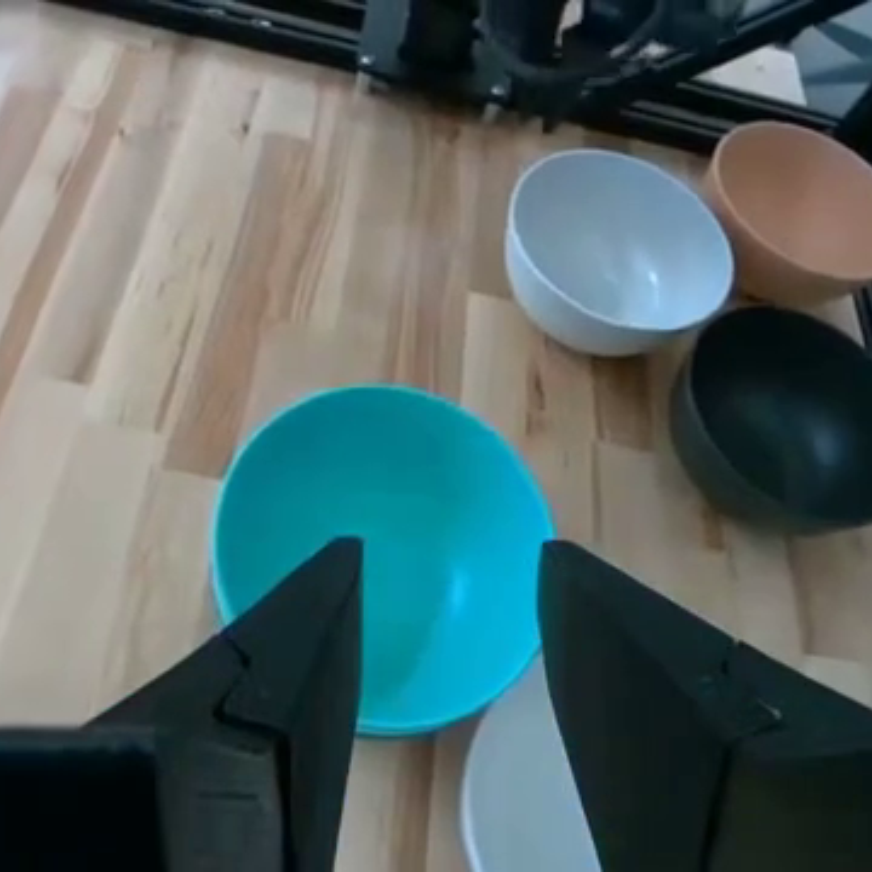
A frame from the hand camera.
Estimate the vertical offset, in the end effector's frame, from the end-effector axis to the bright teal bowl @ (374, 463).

down by 8.6 cm

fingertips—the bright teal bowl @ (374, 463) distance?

27.8 cm

